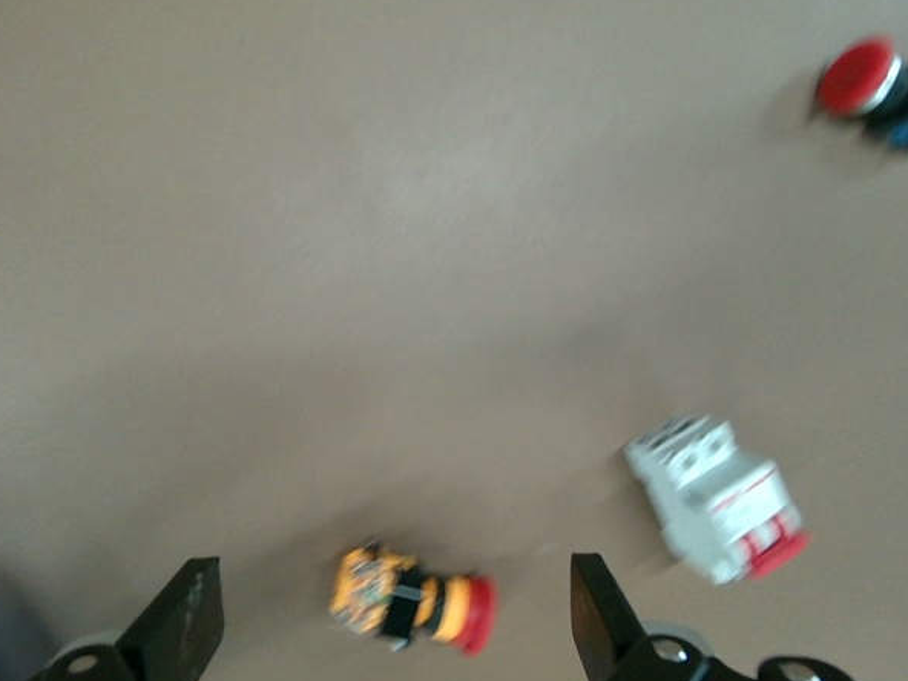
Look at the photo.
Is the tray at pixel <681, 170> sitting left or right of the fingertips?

can't see any tray

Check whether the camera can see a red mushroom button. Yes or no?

yes

